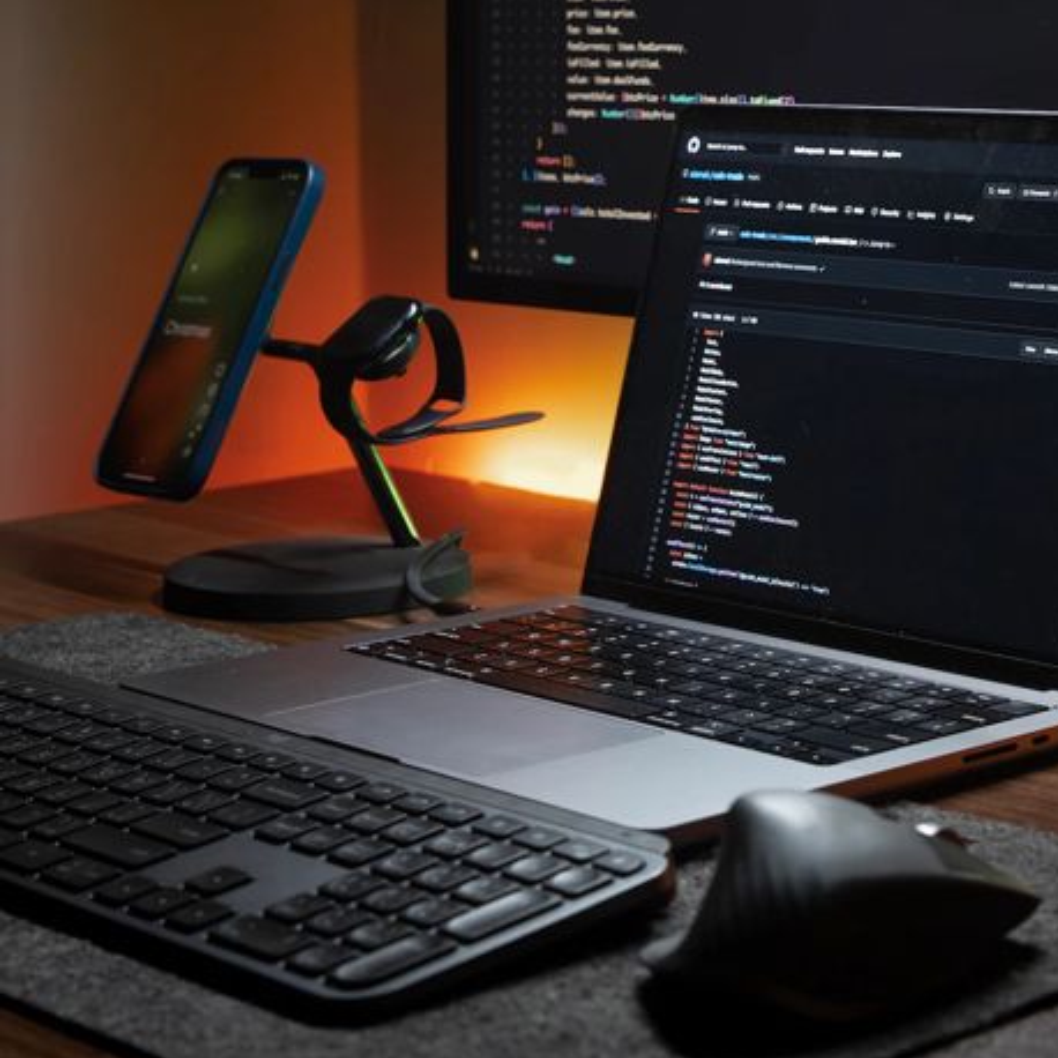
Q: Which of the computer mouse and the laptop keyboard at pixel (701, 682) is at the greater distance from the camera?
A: Checking the computer mouse against the laptop keyboard at pixel (701, 682), the farther from the camera turns out to be the laptop keyboard.
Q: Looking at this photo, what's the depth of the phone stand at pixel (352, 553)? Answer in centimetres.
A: The camera is separated from the phone stand at pixel (352, 553) by 164 centimetres.
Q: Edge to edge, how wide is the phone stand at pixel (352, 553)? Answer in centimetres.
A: The real-world width of the phone stand at pixel (352, 553) is close to 15 centimetres.
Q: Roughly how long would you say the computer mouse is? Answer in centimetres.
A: A ruler laid along the computer mouse would read about 12 centimetres.
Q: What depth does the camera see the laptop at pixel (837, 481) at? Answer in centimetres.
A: From where the picture was taken, the laptop at pixel (837, 481) is about 146 centimetres away.
